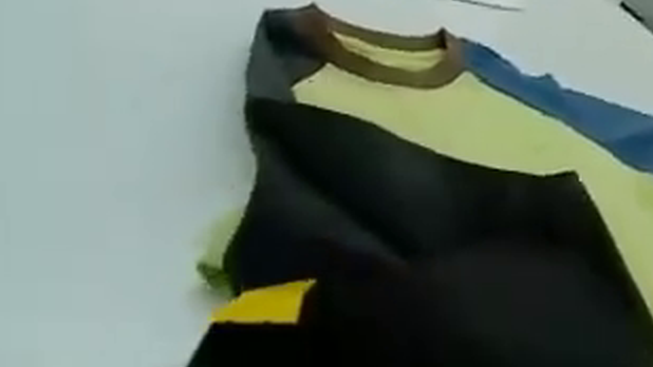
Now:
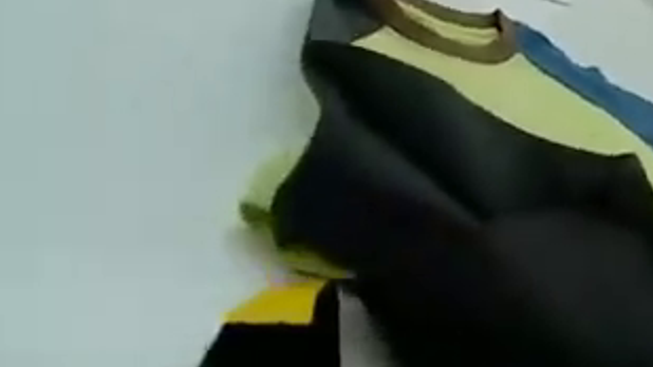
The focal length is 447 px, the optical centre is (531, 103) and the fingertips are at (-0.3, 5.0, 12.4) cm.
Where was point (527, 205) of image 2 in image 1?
[465, 239]
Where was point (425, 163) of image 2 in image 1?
[359, 213]
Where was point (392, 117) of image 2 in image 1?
[325, 171]
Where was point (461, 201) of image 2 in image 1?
[396, 246]
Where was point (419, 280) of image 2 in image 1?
[358, 325]
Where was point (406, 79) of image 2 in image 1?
[340, 129]
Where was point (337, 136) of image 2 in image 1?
[274, 194]
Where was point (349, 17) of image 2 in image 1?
[287, 63]
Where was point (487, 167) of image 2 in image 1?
[422, 207]
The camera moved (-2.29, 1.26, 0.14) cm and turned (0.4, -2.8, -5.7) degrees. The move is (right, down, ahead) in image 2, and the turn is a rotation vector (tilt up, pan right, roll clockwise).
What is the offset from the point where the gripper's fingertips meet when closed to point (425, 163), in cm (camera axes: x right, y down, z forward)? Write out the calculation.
Same point in image 1: (359, 213)
Lens distortion: too large to triangulate
Depth ≈ 15.1 cm
Right of the camera = (x − centre x) × depth / focal length = (425 − 531) × 15.1 / 447 = -3.6 cm
Down from the camera = (y − centre y) × depth / focal length = (163 − 103) × 15.1 / 447 = 2.0 cm
From the fingertips = (right, down, depth) − fingertips = (-3.6, 2.0, 15.1) − (-0.3, 5.0, 12.4) = (-3.3, -3.0, 2.7) cm
Is that point where the fingertips would close? no
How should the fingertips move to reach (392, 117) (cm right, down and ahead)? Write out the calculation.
Same point in image 1: (325, 171)
Lens distortion: too large to triangulate
Depth ≈ 15.5 cm
Right of the camera ≈ -5.0 cm
Down from the camera ≈ 0.5 cm
From the fingertips = (right, down, depth) − fingertips = (-5.0, 0.5, 15.5) − (-0.3, 5.0, 12.4) = (-4.7, -4.5, 3.1) cm
Is that point where the fingertips would close? no
